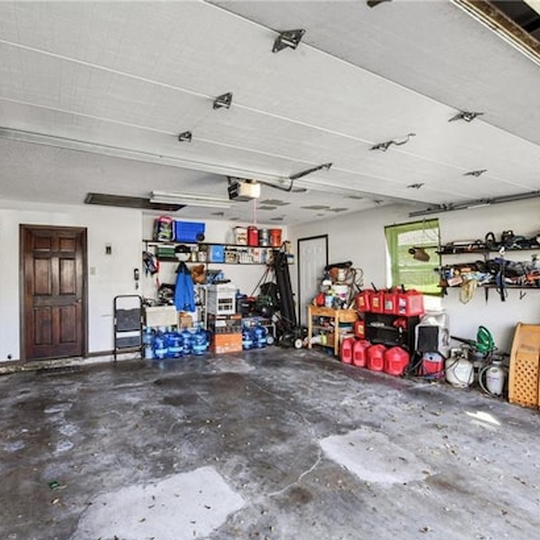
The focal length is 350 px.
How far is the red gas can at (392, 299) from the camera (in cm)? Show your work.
Opposite edges: (392, 288), (391, 314)
True size ≈ 39.5 cm
Size in the image = sqrt((392 - 391)^2 + (314 - 288)^2) = 26 px
Distance = focal length * true size / size in the image = 350 * 39.5 / 26 = 531.7 cm
